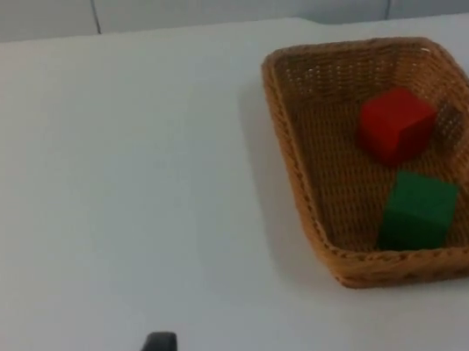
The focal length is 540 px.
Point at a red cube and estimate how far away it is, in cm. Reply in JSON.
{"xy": [397, 120], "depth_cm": 50.2}
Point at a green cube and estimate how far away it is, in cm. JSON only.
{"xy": [419, 211], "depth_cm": 42.7}
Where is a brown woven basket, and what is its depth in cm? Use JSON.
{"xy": [317, 85], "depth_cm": 59.6}
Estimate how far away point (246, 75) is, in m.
0.663
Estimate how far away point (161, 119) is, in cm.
61.7
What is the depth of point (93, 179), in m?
0.561
